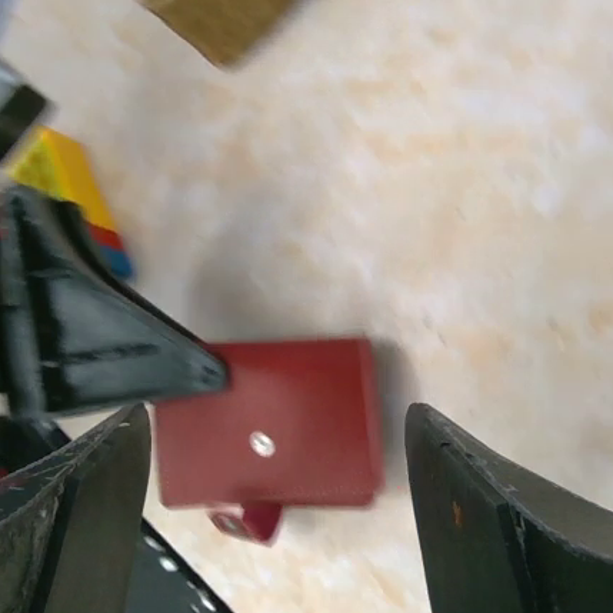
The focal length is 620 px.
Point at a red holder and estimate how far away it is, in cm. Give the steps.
Pixel: (270, 443)
Edge pixels: (264, 343), (272, 537)
Apparent size = sqrt((272 - 264)**2 + (537 - 343)**2) = 194 px
Real size ~ 8.8 cm
Distance = focal length * real size / apparent size = 620 * 8.8 / 194 = 28.1 cm
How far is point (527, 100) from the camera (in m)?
0.266
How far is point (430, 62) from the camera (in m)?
0.297
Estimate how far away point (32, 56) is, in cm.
53.3
